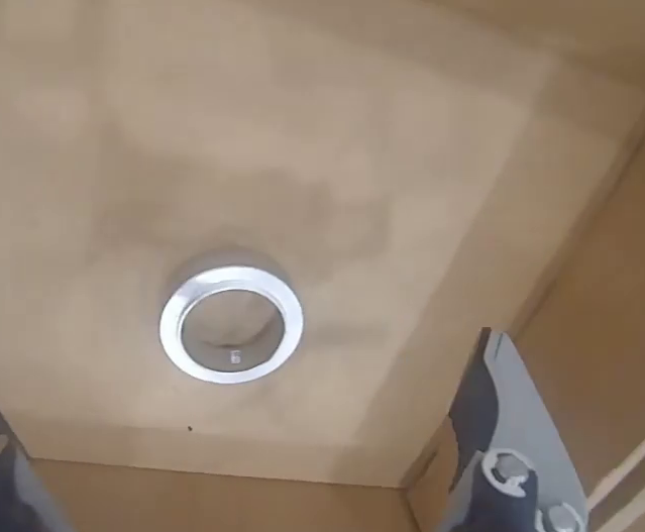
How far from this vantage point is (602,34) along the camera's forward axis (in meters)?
0.148

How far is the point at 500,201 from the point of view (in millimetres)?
181

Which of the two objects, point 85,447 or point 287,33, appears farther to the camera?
point 85,447

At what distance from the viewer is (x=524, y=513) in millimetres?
82

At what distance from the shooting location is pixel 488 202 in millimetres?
180

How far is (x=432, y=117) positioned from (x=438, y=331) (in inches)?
3.34

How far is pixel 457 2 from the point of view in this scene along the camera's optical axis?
145mm

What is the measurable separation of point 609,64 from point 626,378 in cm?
9.9

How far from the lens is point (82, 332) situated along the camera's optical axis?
6.41 inches

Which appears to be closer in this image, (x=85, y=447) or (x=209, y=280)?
(x=209, y=280)

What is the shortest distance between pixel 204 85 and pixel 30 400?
0.440 feet

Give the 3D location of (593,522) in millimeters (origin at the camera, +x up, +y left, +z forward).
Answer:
(-94, -99, 179)

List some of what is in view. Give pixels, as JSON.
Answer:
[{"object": "ring", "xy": [231, 329]}]

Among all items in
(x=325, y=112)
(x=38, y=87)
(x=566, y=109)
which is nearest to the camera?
(x=38, y=87)

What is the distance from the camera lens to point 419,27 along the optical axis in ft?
0.482

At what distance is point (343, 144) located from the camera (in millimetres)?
157

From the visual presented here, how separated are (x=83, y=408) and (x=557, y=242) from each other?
0.195 m

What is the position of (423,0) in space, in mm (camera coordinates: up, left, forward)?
(73, -27, 144)
